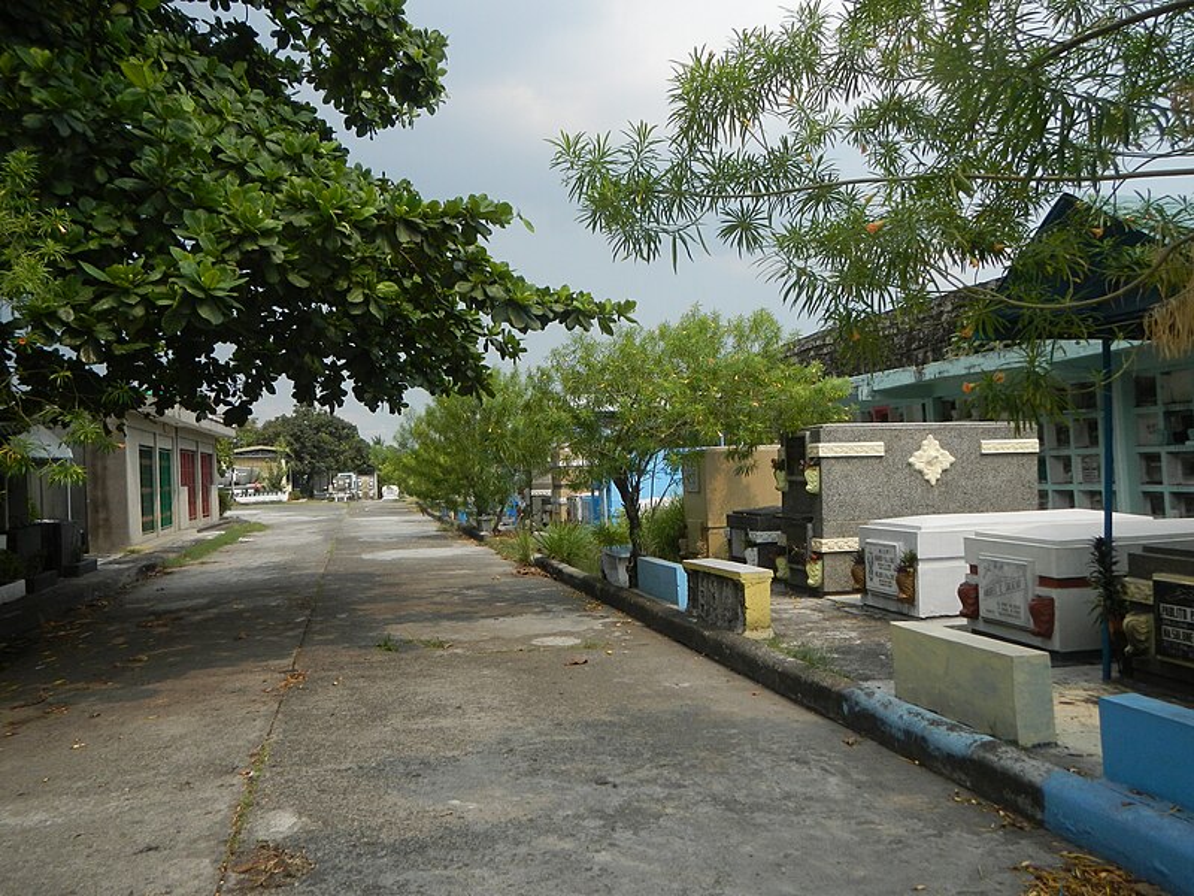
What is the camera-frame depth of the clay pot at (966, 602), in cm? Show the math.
Edges: (967, 580), (969, 619)
True size parallel to the image plane ≈ 27.7 cm
Size in the image = sqrt((969 - 967)^2 + (619 - 580)^2) = 39 px
Focal length ≈ 950 px
Depth = focal length * true size / size in the image = 950 * 27.7 / 39 = 674.7 cm
